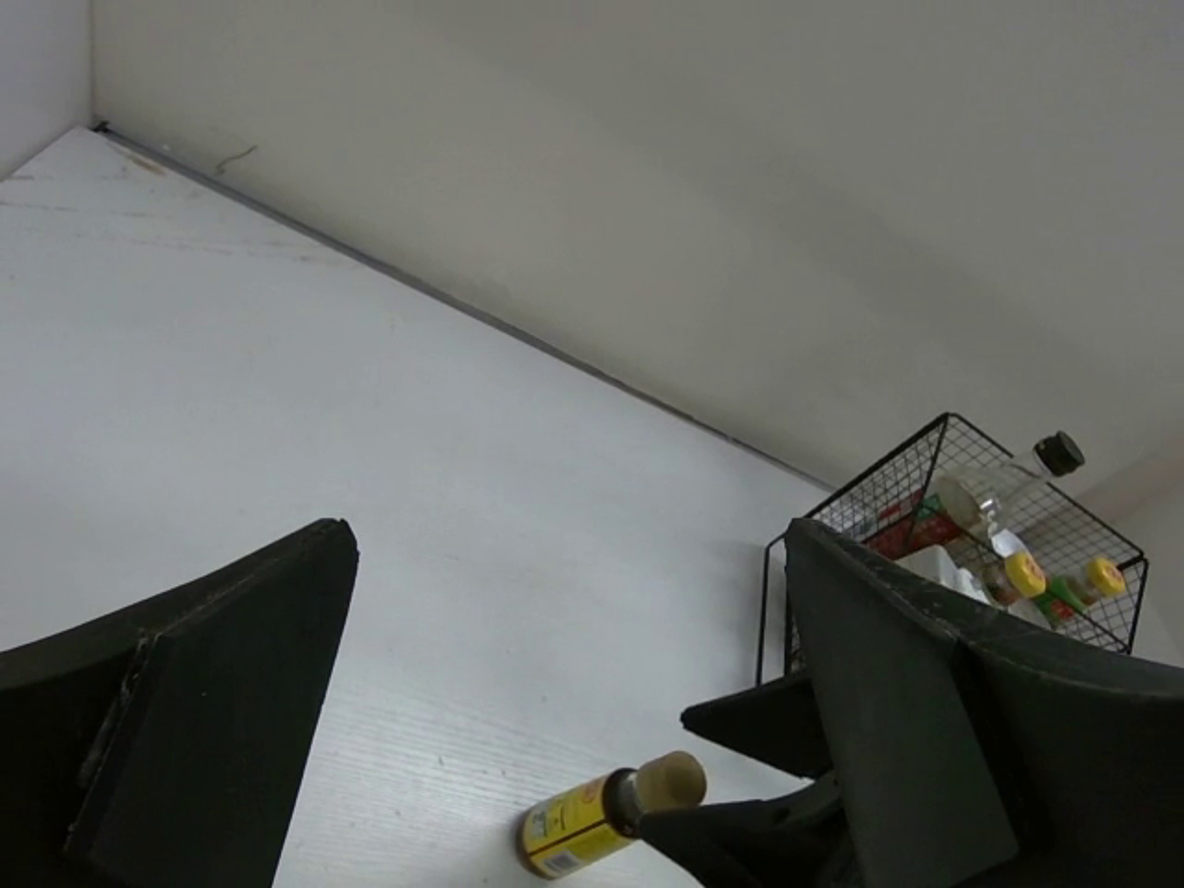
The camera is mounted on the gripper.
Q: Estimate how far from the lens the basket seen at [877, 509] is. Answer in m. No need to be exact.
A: 0.67 m
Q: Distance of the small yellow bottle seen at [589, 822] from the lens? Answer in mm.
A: 391 mm
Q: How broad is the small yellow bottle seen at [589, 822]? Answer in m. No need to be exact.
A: 0.04 m
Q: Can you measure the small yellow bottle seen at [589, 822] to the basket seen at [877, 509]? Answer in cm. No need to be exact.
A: 41 cm
